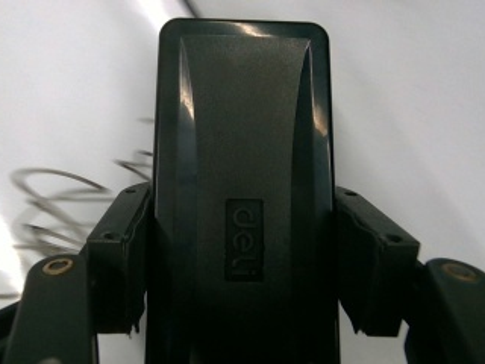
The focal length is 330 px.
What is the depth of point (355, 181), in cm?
13.0
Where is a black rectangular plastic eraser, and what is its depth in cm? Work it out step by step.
Pixel: (241, 296)
Opposite edges: (153, 191), (332, 191)
Size in pixels = 332 - 153 = 179 px
Physical size: about 4.2 cm
Depth = focal length * physical size / size in pixels = 330 * 4.2 / 179 = 7.7 cm
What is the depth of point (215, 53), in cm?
8.1
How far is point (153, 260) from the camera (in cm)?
7.6
